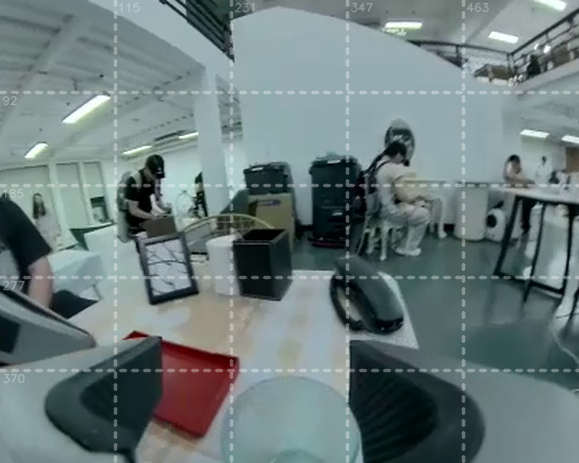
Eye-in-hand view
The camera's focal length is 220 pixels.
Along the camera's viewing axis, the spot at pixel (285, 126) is 2.9 metres out.
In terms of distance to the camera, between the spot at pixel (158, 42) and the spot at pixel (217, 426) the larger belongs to the spot at pixel (158, 42).
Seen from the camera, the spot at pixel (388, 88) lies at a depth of 2.6 metres.
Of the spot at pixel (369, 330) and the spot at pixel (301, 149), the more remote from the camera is the spot at pixel (301, 149).
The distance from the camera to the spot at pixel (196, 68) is 2.1 metres.
